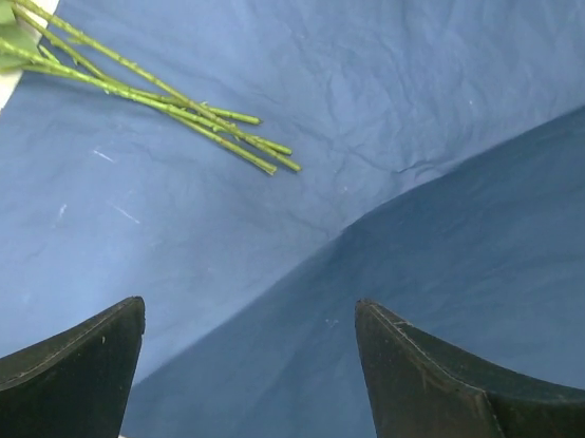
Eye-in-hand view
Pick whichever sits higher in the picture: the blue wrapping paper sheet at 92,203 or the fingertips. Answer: the blue wrapping paper sheet at 92,203
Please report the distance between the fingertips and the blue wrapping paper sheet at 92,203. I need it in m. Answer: 0.208
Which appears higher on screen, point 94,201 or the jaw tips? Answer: point 94,201
